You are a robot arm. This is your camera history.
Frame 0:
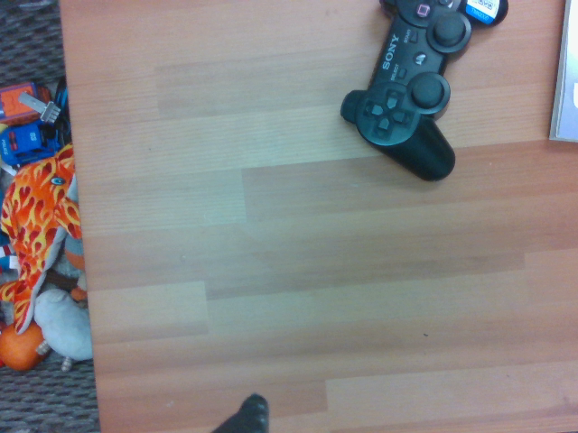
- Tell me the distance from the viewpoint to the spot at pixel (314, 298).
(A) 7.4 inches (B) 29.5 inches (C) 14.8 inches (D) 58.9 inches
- C
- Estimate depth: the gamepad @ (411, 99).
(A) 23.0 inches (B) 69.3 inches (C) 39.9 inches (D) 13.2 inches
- D
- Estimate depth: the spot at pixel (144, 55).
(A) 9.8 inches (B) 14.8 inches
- B
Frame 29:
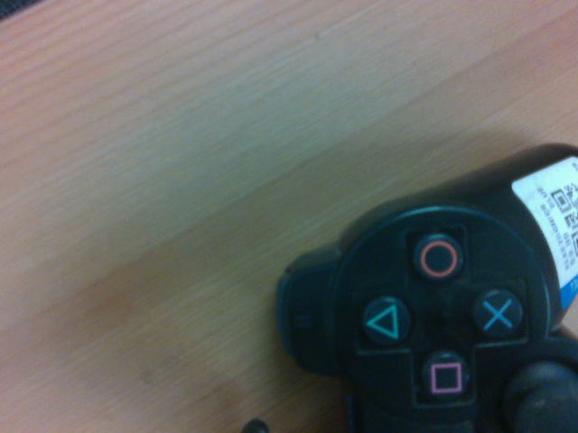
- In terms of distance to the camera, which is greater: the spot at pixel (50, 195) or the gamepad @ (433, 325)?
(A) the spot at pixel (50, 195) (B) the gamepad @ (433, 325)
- A
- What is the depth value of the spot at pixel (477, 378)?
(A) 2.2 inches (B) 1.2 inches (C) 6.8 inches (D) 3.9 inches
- C
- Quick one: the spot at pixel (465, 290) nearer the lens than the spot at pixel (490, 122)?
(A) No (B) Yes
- B
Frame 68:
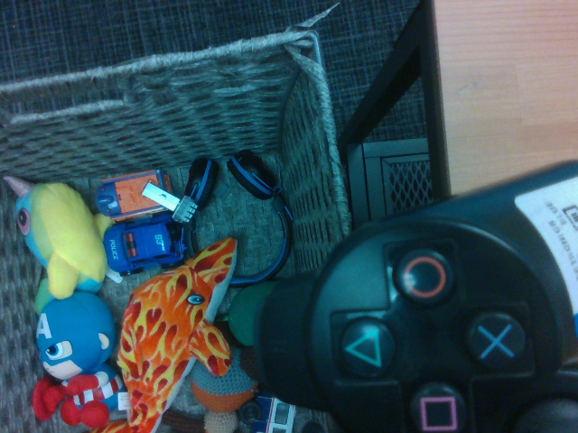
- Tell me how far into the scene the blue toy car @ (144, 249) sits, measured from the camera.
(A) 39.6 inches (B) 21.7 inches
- B
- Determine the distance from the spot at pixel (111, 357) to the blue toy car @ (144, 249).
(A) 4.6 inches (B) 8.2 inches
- A
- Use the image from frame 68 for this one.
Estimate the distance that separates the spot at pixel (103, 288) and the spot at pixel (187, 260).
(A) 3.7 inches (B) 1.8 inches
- A
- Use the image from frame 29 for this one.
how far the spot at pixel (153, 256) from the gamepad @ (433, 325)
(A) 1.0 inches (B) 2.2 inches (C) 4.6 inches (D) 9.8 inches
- C
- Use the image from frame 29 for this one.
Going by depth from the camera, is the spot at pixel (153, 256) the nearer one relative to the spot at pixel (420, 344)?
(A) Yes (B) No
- B
